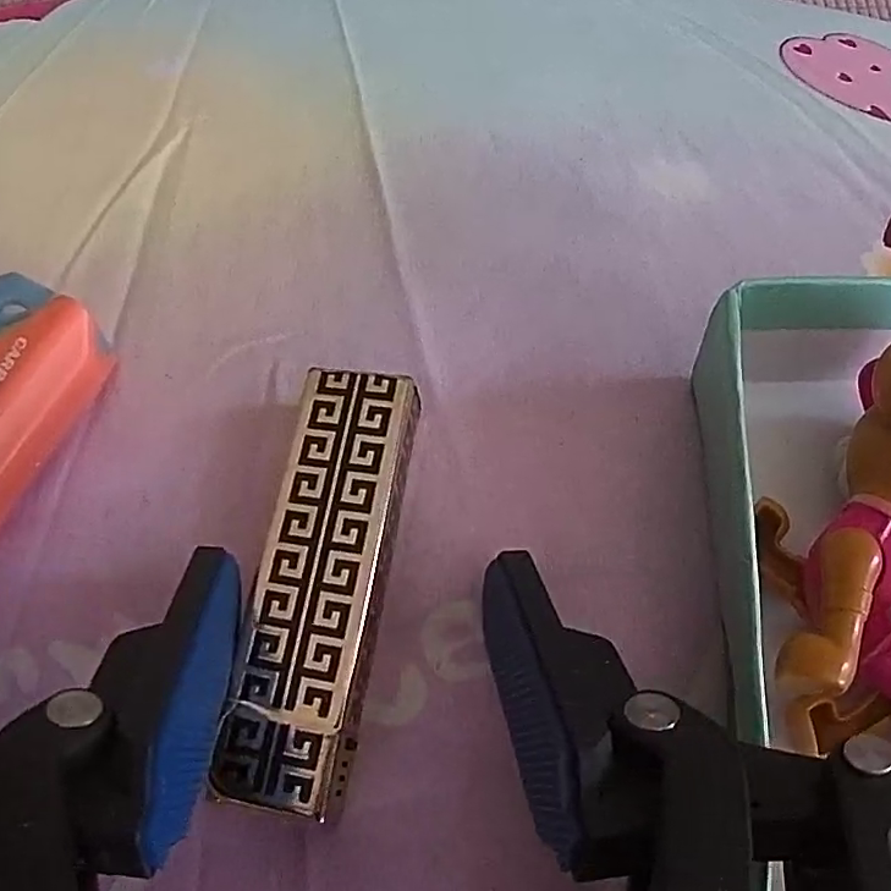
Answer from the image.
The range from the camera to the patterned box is 12 centimetres.
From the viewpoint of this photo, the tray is 12 centimetres away.
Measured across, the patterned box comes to 2 centimetres.
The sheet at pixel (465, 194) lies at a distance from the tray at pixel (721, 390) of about 8 centimetres.
